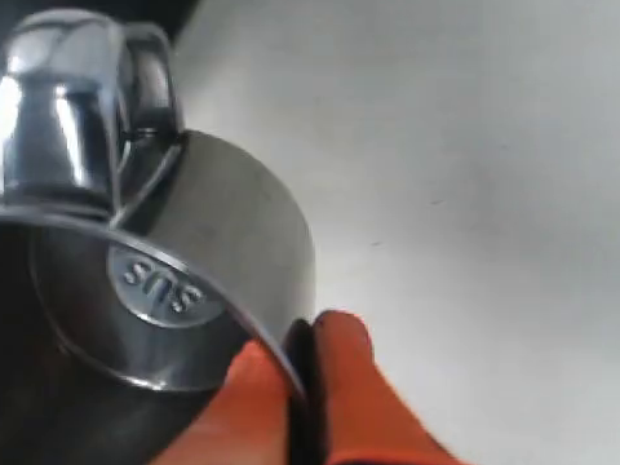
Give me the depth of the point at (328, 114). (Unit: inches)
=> 10 in.
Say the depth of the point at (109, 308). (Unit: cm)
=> 16 cm.
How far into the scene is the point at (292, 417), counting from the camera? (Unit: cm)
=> 9 cm.
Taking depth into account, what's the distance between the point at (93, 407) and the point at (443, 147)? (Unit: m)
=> 0.15 m.
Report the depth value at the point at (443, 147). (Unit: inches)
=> 9 in.
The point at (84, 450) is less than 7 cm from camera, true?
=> No.
